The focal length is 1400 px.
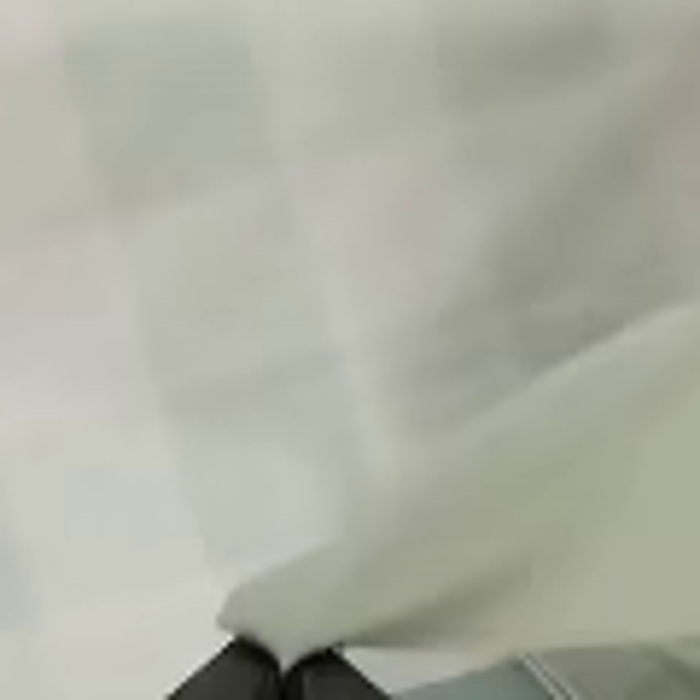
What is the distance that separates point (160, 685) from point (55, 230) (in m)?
0.105

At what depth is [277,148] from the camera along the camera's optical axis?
1.037ft

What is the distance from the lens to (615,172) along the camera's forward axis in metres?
0.319

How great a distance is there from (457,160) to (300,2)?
0.161 ft

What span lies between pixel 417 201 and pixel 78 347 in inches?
3.24

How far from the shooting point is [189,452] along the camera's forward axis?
31.4 cm

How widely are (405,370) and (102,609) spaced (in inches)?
3.43

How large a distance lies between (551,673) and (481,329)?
80 millimetres

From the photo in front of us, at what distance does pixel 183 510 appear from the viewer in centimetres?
31.3

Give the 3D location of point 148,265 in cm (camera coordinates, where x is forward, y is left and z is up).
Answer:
(31.4, 4.5, 1.9)

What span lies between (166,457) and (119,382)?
0.065 ft

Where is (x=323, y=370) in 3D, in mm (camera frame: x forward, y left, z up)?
(316, 6, -5)

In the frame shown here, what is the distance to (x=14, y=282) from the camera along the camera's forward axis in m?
0.312

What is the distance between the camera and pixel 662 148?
320mm

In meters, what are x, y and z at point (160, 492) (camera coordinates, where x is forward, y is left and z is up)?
(0.313, 0.043, -0.032)

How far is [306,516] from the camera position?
0.314 meters

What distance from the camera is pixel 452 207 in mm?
318

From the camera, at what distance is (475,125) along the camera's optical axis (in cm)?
31.8
